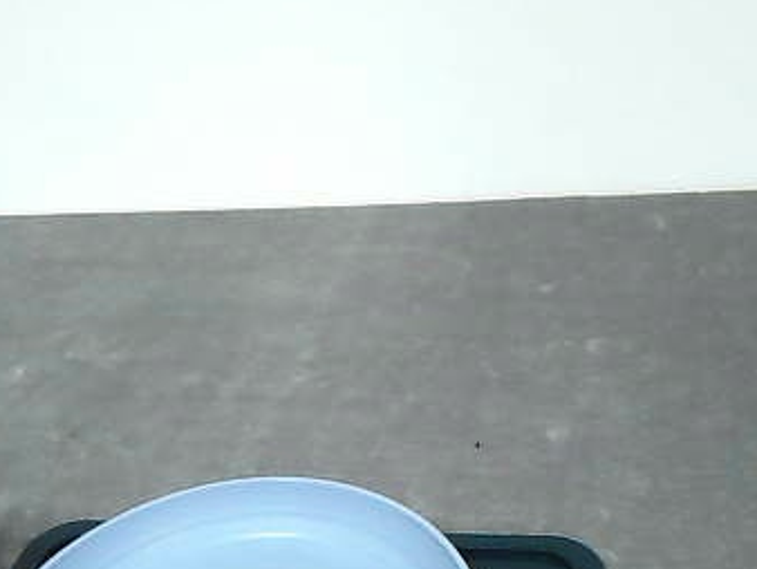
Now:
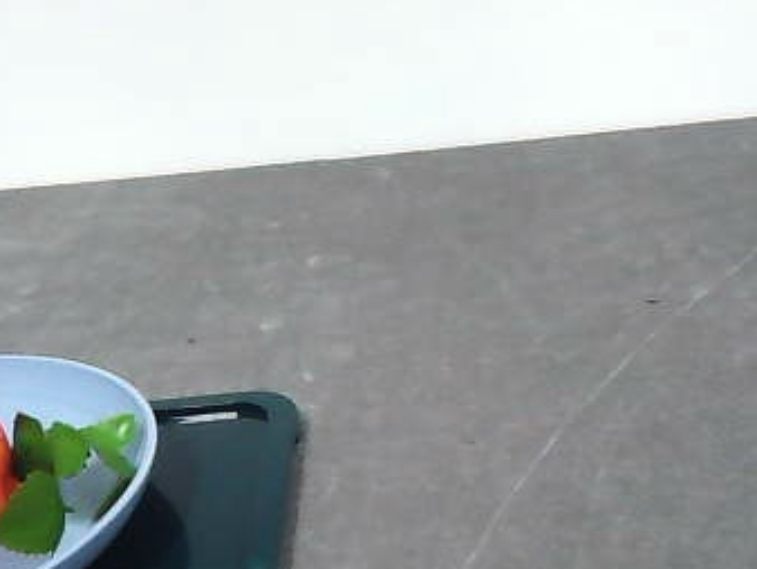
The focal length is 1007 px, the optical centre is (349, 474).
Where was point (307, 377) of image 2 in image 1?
[604, 514]
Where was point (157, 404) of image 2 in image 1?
[462, 542]
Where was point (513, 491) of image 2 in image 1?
out of view
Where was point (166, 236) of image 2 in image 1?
[436, 292]
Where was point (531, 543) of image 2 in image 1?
out of view
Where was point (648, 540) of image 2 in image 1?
out of view
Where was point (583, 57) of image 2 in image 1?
out of view
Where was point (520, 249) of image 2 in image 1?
out of view
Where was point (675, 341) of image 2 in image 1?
out of view
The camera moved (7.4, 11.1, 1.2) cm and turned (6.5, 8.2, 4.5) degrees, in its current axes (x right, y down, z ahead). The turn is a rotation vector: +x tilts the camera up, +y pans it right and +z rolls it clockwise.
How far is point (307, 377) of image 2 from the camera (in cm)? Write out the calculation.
In image 1: (604, 514)
Lens distortion: small
With the camera's turn undone = (604, 514) rotated by (-6.5, -8.2, -4.5) degrees = (463, 613)
Shift in y = 613 − 377 = 236 px
Pixels from centre = 613 − 474 = 139 px
Depth = (focal length × move down − pixels from centre × move ahead) / shift = (1007 × 11.1 − 139 × 1.2) / 236 = (11177.7 − 166.8) / 236 = 11010.9 / 236 = 46.7 cm
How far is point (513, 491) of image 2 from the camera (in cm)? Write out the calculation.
In image 1: out of view, so can't triangulate
Estimated depth ≈ 37.3 cm
